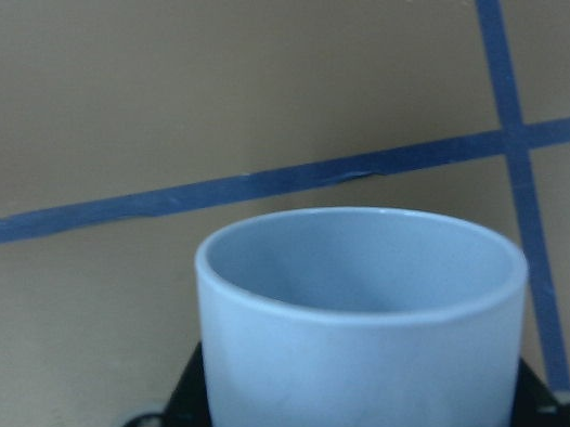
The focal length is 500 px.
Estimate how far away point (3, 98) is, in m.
0.182
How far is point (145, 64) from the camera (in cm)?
18.6
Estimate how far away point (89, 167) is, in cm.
18.4
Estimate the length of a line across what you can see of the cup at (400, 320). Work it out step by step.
Actual size ≈ 9.2 cm
Opposite edges: (201, 320), (521, 320)
Size in pixels = 521 - 201 = 320 px
